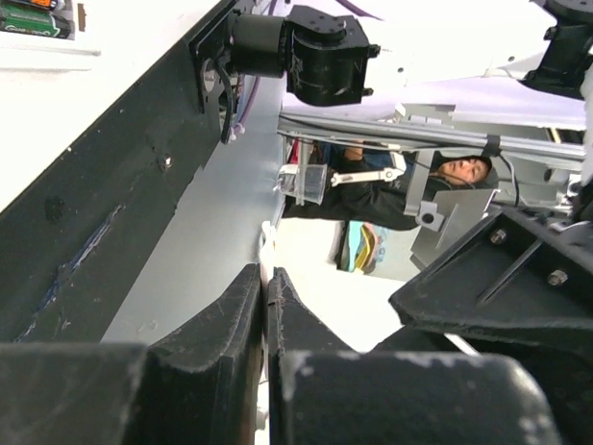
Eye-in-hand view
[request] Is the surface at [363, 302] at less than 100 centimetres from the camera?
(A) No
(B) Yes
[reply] (A) No
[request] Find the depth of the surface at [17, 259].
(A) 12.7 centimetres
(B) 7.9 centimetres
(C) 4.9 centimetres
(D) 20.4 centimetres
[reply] (D) 20.4 centimetres
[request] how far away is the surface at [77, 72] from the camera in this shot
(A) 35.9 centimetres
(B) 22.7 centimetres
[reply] (B) 22.7 centimetres
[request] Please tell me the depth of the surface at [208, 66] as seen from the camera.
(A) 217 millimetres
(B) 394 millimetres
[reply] (B) 394 millimetres
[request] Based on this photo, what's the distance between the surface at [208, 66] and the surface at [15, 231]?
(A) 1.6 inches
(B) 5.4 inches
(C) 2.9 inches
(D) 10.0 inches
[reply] (D) 10.0 inches
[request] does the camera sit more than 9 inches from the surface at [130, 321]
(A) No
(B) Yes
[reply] (B) Yes
